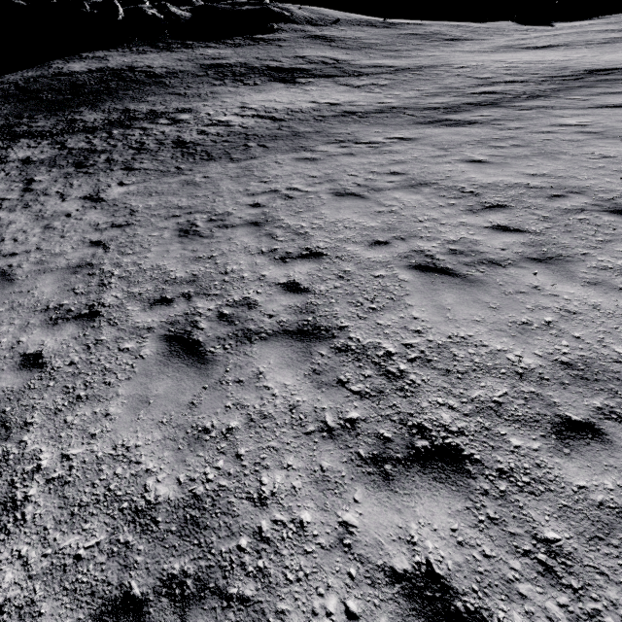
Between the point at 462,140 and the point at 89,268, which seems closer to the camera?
the point at 89,268

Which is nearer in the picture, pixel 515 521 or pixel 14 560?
pixel 515 521

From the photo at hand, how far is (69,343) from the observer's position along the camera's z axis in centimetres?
491

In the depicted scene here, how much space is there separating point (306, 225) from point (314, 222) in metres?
0.24

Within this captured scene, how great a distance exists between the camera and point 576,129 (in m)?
10.1

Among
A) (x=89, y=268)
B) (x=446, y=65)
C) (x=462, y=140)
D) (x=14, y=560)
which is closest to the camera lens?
(x=14, y=560)

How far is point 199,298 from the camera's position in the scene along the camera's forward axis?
5371mm

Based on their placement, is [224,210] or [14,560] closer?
[14,560]

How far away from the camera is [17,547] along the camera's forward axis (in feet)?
9.11

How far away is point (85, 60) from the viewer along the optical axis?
36812mm

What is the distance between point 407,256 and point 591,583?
4.46 meters

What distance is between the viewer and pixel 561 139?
9555mm

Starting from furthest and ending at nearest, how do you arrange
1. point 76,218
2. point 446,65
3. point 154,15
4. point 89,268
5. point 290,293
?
point 154,15
point 446,65
point 76,218
point 89,268
point 290,293

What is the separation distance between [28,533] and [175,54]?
48964 mm

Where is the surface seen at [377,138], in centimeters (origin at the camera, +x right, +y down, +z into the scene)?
(267, -692, 1248)

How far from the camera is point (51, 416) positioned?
3852 mm

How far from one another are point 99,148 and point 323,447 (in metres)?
19.7

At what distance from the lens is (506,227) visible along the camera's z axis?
5875 millimetres

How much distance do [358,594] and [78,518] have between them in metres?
2.59

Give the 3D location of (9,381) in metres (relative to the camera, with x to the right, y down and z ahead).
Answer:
(-4.30, 1.00, 4.43)

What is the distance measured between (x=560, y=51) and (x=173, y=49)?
43.3m

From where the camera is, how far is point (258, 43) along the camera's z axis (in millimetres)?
41781

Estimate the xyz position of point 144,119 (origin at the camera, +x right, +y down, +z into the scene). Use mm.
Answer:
(-10869, -12517, 20281)
